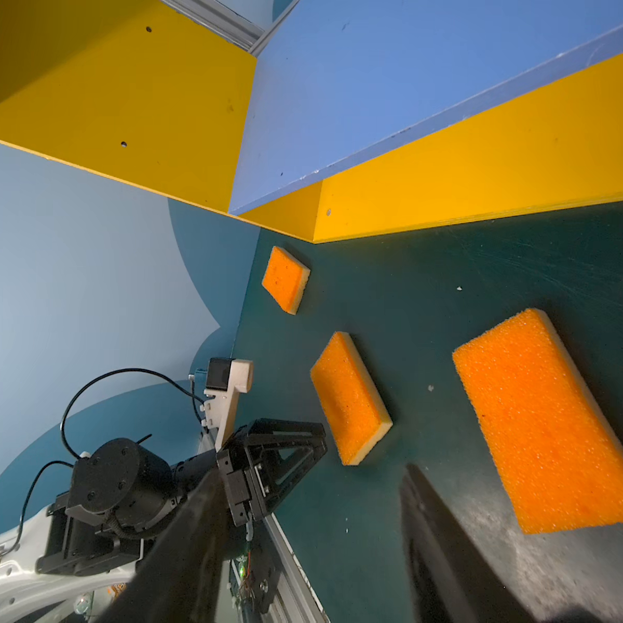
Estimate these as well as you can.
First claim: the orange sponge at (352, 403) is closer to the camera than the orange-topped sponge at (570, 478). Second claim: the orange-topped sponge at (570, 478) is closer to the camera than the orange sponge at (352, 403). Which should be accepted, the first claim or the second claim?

the second claim

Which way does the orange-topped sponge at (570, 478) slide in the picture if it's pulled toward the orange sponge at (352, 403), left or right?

left

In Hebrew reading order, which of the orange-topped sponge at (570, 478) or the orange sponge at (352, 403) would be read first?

the orange-topped sponge

